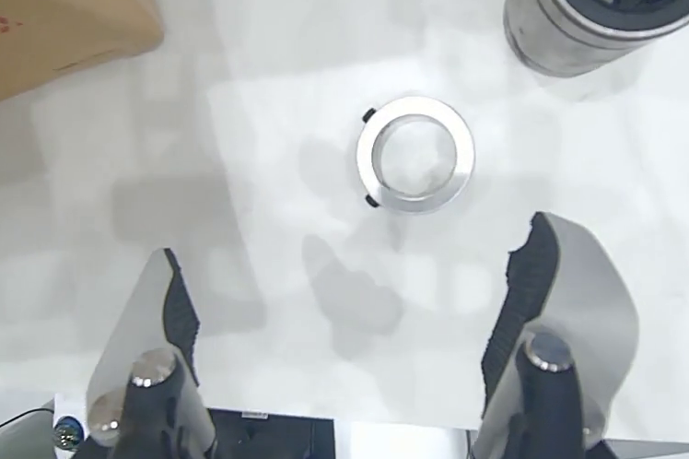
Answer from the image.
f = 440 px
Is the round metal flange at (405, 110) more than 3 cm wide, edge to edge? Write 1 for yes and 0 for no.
1
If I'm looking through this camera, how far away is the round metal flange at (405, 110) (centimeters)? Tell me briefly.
That's 18.6 cm.
